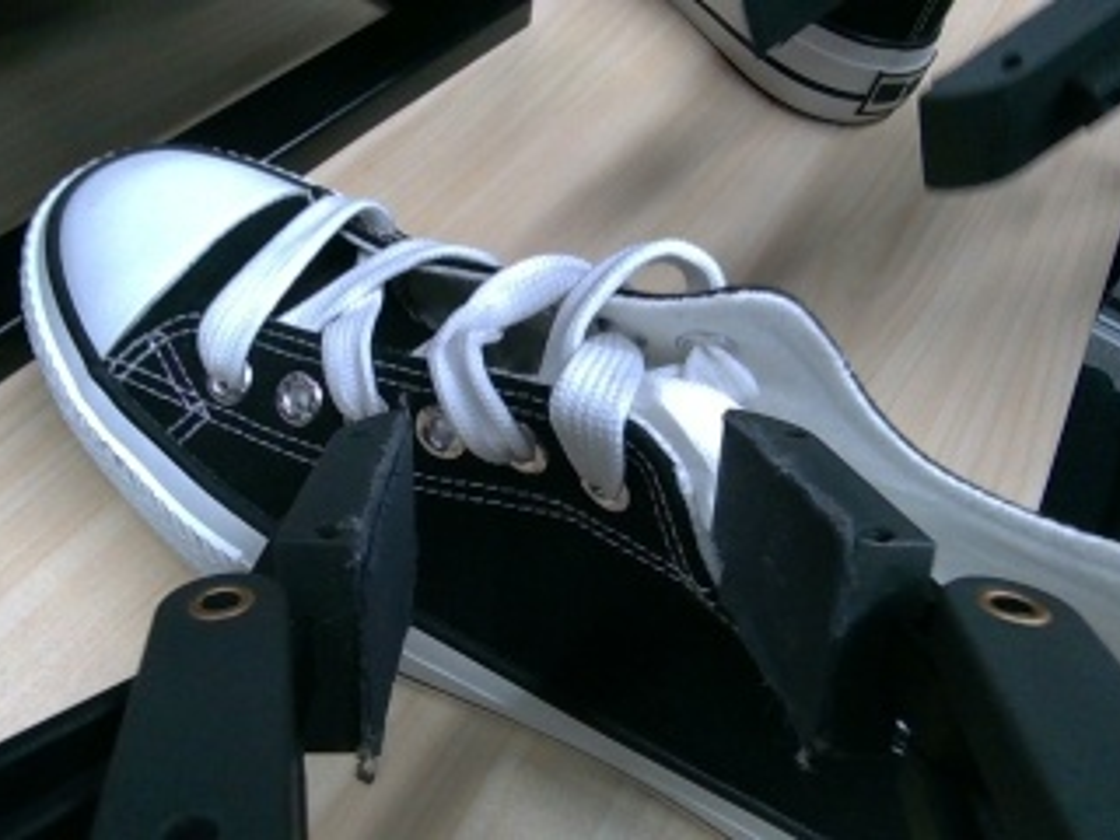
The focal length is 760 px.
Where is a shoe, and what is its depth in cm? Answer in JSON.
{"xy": [246, 320], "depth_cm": 14.6}
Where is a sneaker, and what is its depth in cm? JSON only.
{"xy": [841, 71], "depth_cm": 27.8}
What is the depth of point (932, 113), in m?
0.125
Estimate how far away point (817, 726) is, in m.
0.073
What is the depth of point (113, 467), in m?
0.157
